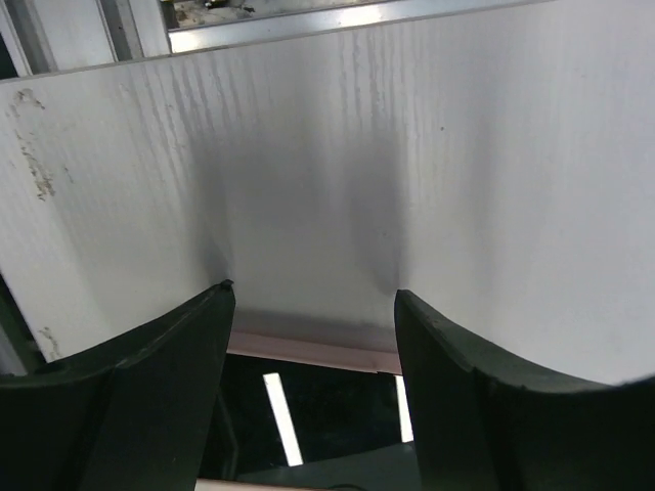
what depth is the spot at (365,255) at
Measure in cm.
15 cm.
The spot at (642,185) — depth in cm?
15 cm.
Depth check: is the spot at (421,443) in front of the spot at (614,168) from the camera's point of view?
Yes.
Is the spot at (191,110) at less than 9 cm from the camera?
No.
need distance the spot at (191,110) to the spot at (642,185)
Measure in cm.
16 cm.
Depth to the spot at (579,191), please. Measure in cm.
15 cm.
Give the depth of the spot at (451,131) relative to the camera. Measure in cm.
13 cm.
